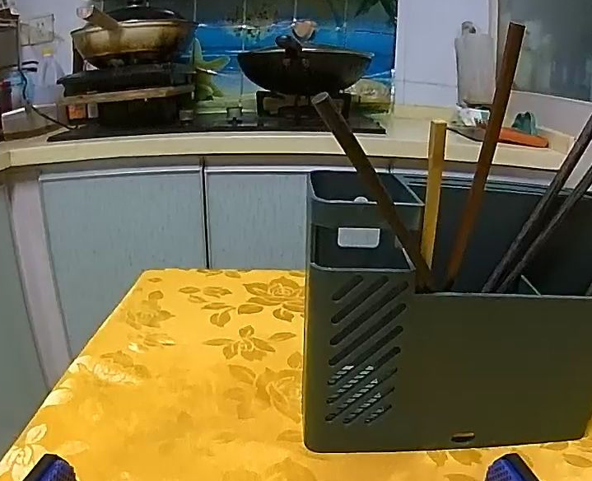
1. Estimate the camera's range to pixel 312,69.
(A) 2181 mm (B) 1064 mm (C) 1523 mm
(B)
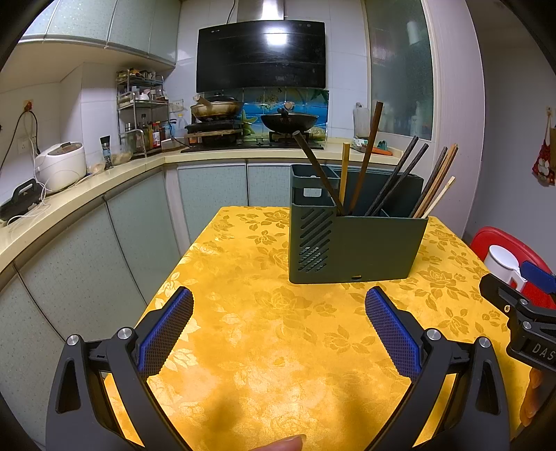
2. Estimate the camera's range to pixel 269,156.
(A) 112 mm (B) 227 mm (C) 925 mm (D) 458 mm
(C)
